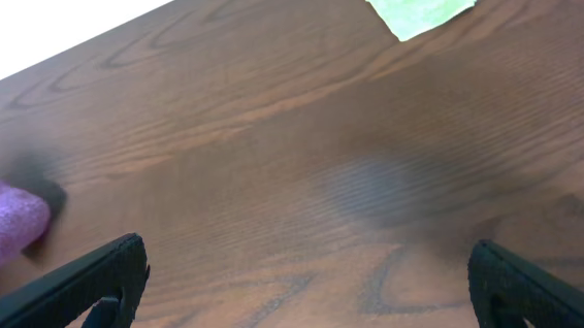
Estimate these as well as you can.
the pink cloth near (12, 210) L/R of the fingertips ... left
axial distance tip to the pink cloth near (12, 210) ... 23.6 cm
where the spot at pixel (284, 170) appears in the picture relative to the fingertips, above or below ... above
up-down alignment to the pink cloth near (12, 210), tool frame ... down: 15.8 cm
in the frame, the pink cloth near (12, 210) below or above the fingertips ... above
